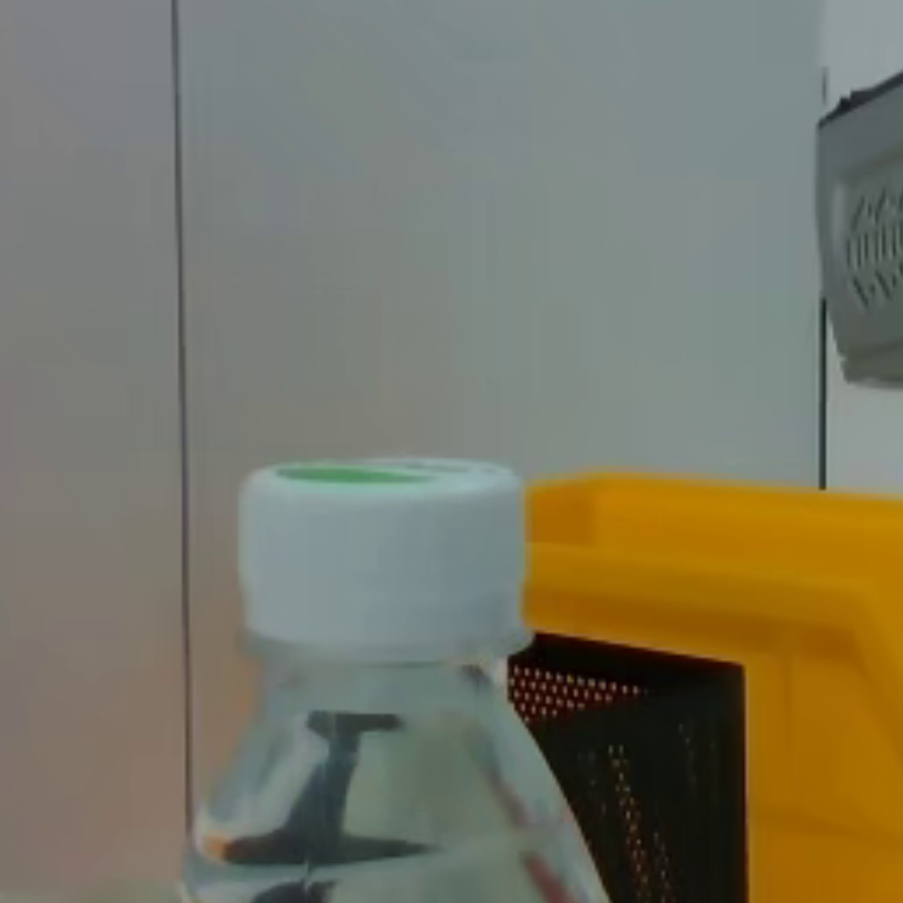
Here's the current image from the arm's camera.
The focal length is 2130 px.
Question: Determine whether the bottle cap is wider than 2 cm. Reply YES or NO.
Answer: YES

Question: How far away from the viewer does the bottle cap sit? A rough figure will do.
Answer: The camera is 22 cm from the bottle cap.

